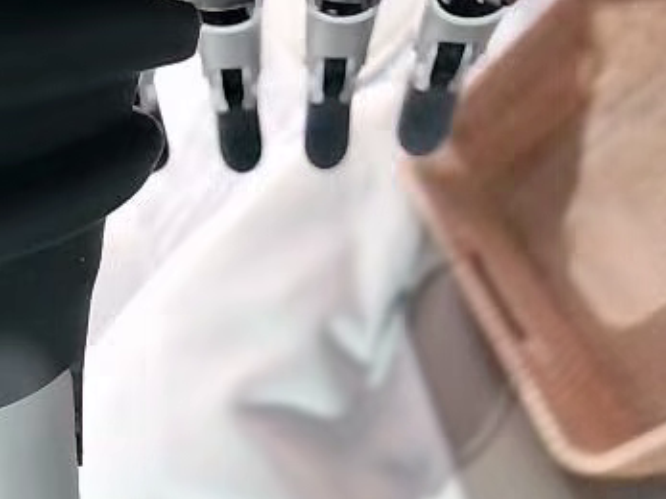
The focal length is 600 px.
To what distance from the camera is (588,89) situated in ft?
1.754

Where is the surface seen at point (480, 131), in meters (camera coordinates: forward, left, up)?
(0.543, -0.120, 0.096)

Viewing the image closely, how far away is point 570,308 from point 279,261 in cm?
22.4

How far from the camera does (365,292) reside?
0.488 meters

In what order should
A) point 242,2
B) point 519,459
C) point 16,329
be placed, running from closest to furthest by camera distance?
point 16,329, point 242,2, point 519,459

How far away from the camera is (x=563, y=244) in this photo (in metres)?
0.520

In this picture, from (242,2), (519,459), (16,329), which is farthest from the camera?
(519,459)

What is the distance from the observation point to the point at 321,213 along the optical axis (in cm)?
51.0

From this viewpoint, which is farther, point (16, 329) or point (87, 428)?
point (87, 428)

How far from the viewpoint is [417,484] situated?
1.415 feet

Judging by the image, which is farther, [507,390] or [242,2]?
[507,390]

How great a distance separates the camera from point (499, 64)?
20.03 inches

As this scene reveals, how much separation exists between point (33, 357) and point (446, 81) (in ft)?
0.445

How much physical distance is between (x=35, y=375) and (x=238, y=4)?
10.2 cm

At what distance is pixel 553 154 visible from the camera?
21.62 inches

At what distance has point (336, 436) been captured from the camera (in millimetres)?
427

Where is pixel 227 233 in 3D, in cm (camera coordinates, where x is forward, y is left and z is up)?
(49.8, 8.7, 1.4)

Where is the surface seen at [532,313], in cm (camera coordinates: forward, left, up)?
(46.5, -14.3, -4.8)

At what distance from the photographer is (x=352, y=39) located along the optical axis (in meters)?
0.149

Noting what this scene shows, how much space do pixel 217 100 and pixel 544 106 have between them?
1.427 feet

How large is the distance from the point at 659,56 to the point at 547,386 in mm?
274

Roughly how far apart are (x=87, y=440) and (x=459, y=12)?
1.350 feet

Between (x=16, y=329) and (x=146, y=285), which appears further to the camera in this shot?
(x=146, y=285)
